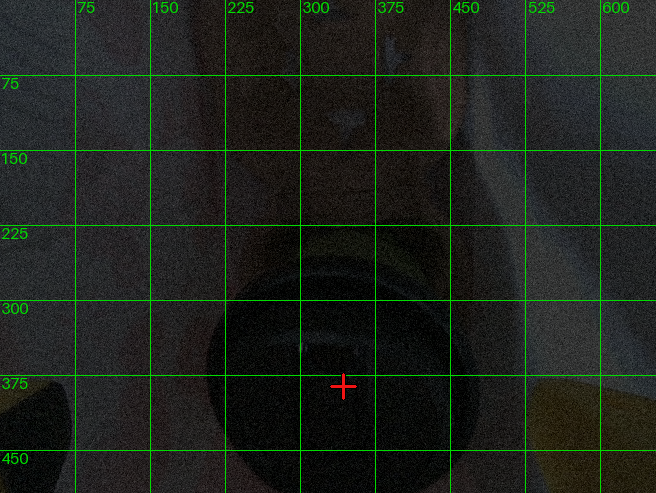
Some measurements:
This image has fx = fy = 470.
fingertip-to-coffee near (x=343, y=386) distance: 1.9 inches.
